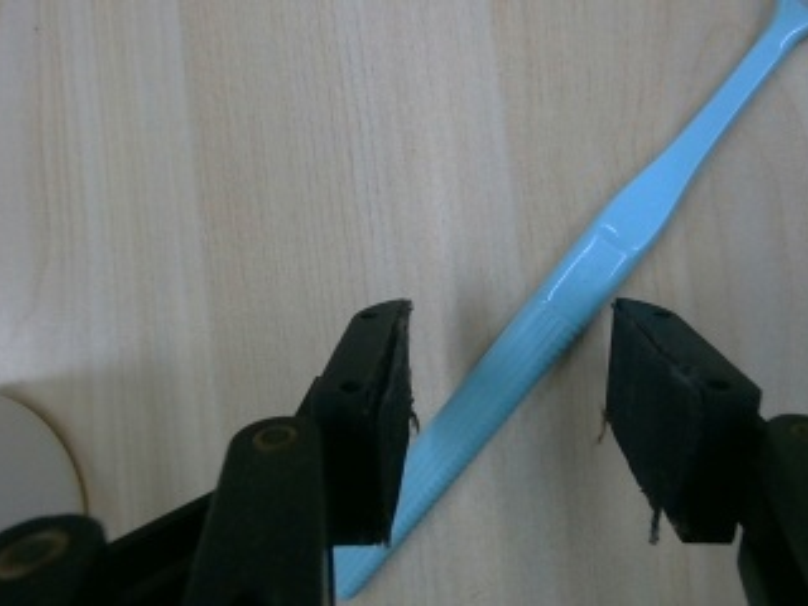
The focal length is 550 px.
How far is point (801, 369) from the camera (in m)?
0.110
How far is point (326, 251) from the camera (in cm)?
13.2
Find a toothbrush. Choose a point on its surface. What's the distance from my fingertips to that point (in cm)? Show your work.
Where the fingertips would meet: at (514, 339), depth ≈ 11.4 cm
Toothbrush: at (587, 276), depth ≈ 11.4 cm
Forward = object depth − fingertip depth = 11.4 − 11.4 = 0.0 cm
Right of the fingertips ≈ 1.5 cm
Down from the fingertips ≈ -1.3 cm
Straight-line distance = √(forward² + right² + down²) = √(0.0² + 1.5² + (-1.3)²) = 2.0 cm
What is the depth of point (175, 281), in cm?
14.1
